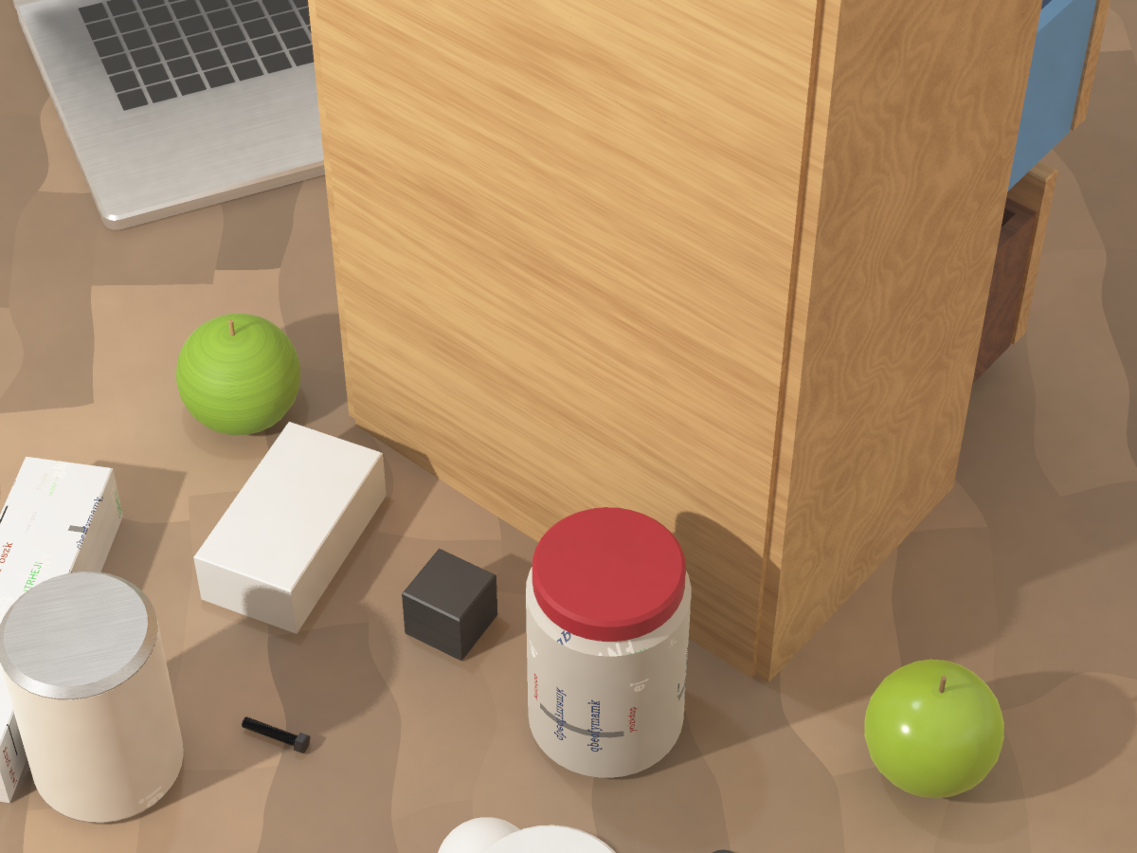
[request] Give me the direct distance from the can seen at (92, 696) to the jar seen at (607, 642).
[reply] 23.6 centimeters
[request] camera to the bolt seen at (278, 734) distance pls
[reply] 118.9 centimeters
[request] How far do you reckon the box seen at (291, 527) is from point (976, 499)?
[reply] 37.1 centimeters
